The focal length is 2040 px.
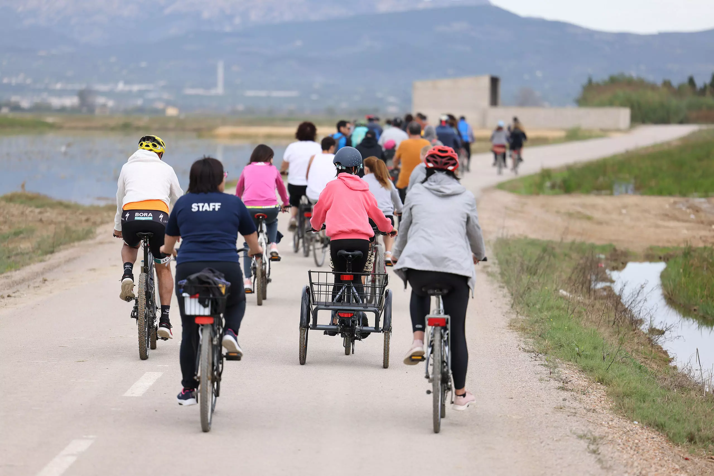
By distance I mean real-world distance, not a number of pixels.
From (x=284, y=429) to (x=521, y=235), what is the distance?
28478mm

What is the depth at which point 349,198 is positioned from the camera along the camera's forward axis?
17.9 m

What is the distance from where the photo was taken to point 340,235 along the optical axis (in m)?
17.7

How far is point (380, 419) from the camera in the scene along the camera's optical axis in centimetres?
1464

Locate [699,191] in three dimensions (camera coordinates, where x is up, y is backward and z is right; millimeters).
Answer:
(1434, -63094, 10566)

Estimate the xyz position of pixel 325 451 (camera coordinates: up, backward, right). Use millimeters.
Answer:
(-1362, -12992, -200)

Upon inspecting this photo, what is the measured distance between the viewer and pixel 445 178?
46.5 ft

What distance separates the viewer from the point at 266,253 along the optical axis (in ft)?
80.9

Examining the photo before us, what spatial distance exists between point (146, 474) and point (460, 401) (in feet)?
10.3

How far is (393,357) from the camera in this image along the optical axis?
62.4 ft

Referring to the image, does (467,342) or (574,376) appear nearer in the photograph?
(574,376)

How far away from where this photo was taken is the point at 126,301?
22828 millimetres

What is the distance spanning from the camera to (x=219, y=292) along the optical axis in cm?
1345

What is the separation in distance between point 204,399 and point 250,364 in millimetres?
4610

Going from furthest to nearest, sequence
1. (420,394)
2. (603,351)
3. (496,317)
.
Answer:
(496,317), (603,351), (420,394)

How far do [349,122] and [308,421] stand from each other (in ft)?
88.0

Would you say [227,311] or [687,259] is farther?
[687,259]

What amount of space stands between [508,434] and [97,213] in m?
35.6

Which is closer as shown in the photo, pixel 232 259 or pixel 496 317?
pixel 232 259

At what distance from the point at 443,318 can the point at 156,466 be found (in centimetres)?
245

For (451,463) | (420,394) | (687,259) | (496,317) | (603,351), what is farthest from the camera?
(687,259)

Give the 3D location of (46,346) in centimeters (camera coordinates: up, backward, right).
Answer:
(-101, -1900, -289)

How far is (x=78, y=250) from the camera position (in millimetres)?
34625
